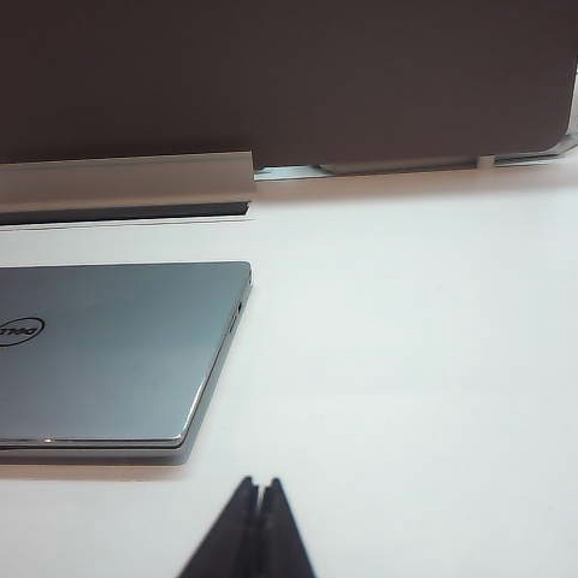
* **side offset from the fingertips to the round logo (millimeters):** 224 left
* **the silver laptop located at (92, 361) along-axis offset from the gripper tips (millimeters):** 231
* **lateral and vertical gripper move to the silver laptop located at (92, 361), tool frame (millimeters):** 149 left, 160 down
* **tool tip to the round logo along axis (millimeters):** 274
